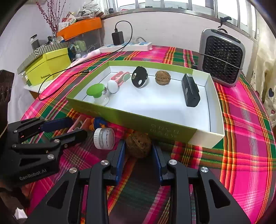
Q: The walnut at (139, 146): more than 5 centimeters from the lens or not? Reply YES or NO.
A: YES.
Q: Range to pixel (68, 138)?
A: Roughly 10.9 centimeters.
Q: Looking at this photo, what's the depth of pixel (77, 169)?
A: Roughly 6.5 centimeters.
